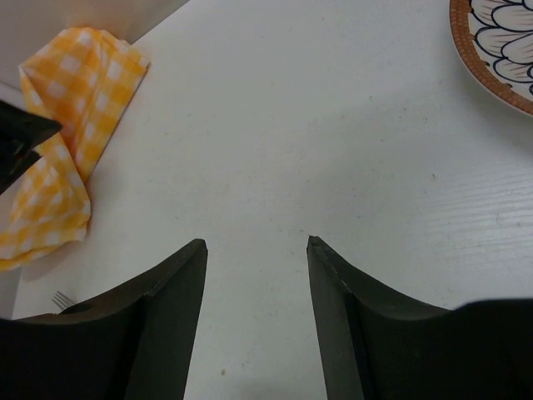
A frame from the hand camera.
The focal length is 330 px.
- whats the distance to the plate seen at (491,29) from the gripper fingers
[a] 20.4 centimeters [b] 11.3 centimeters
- a
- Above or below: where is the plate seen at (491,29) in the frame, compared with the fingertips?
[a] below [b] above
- b
